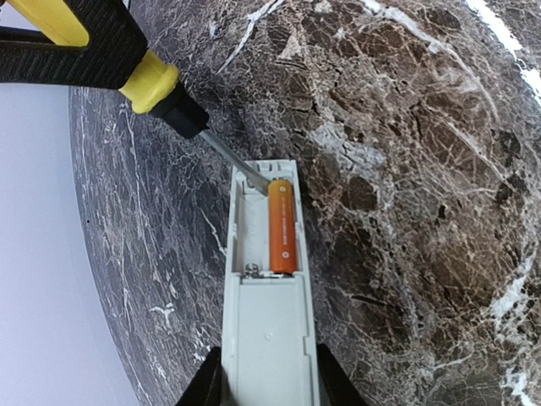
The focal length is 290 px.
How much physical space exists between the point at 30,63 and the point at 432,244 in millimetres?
145

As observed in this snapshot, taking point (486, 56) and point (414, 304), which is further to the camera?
point (414, 304)

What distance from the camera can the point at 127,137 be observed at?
0.985ft

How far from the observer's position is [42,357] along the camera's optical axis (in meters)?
0.40

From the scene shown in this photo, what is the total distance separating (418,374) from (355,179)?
0.320ft

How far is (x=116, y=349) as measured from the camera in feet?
1.62

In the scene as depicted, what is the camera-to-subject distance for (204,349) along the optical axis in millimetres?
232

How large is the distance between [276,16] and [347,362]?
0.637ft

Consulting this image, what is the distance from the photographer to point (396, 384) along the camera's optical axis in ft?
0.37

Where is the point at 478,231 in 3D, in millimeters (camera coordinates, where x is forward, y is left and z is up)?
(89, -81, -10)

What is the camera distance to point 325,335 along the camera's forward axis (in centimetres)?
14.2

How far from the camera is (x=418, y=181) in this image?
104mm

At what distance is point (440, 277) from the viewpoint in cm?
10.0

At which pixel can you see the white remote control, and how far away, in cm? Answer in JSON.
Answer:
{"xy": [269, 338], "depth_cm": 8.1}

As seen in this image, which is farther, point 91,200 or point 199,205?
point 91,200

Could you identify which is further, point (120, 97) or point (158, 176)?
point (120, 97)

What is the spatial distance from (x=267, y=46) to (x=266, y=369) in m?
0.16

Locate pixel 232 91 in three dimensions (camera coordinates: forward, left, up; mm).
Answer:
(172, 19, 71)
